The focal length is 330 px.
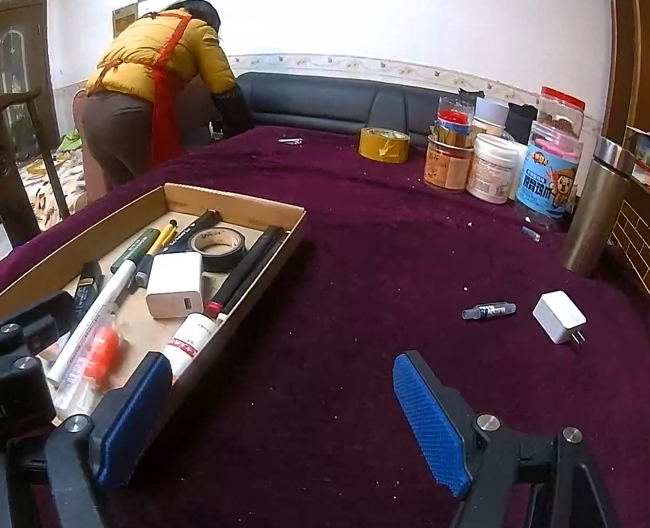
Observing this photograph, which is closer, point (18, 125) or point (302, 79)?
point (302, 79)

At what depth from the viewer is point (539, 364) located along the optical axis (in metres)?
0.24

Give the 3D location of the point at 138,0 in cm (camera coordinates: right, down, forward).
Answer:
(-126.1, -194.1, 151.7)

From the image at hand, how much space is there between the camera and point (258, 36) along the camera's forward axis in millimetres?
1574

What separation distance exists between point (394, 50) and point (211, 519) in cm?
187.4

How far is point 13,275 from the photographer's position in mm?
250

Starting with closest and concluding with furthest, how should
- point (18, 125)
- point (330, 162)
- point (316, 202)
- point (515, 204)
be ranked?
point (316, 202) < point (515, 204) < point (330, 162) < point (18, 125)

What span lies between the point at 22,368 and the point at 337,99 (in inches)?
64.77

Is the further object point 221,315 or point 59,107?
point 59,107

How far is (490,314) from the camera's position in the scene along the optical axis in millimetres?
284

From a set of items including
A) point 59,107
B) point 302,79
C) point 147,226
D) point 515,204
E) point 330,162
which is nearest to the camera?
point 147,226

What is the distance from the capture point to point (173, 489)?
5.49 inches

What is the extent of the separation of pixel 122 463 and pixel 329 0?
1.97 meters

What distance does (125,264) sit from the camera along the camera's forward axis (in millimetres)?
269

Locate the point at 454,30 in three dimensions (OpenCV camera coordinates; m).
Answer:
(0.713, -1.184, 1.285)

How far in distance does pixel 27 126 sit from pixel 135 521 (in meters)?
3.56

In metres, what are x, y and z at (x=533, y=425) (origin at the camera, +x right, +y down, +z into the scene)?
(0.163, 0.119, 0.192)

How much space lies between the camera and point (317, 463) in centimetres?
17.0

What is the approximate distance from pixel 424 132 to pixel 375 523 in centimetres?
153.0

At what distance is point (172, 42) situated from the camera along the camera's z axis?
2.646ft

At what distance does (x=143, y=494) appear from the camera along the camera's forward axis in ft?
0.43

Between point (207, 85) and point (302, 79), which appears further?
point (302, 79)

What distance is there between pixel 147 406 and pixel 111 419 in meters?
0.02
